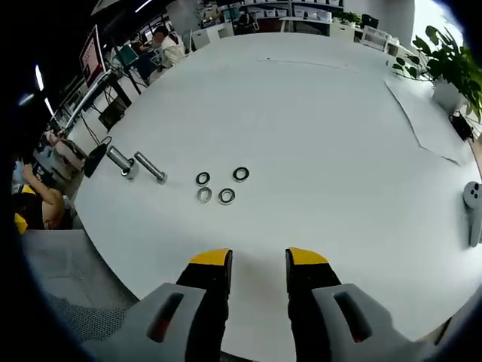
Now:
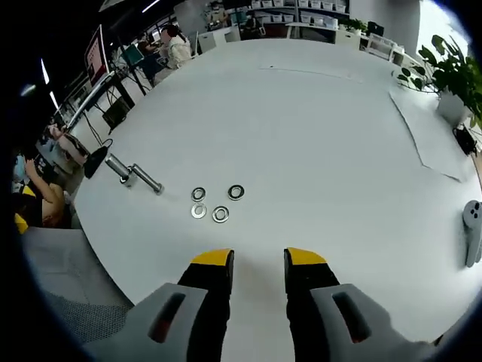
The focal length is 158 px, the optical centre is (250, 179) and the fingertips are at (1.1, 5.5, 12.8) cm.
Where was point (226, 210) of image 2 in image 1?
[232, 193]
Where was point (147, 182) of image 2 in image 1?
[150, 170]
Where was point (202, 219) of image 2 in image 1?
[207, 204]
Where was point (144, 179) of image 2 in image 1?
[147, 168]
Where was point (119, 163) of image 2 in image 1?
[120, 155]
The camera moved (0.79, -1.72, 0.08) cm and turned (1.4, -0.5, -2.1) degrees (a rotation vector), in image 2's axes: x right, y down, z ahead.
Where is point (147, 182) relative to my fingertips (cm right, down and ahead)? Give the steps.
In image 1: (150, 170)
Lens distortion: too large to triangulate
Depth: about 19.2 cm
Right of the camera: about -14.9 cm
Down from the camera: about 0.4 cm
Offset = (right, down, depth) - fingertips = (-14.9, 0.4, 19.2) - (1.1, 5.5, 12.8) = (-16.0, -5.1, 6.4) cm
Between the fingers? no
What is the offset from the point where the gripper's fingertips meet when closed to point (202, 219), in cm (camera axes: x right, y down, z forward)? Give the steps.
In image 1: (207, 204)
Lens distortion: too large to triangulate
Depth: about 18.1 cm
Right of the camera: about -5.9 cm
Down from the camera: about 4.9 cm
Offset = (right, down, depth) - fingertips = (-5.9, 4.9, 18.1) - (1.1, 5.5, 12.8) = (-7.0, -0.6, 5.3) cm
Between the fingers? no
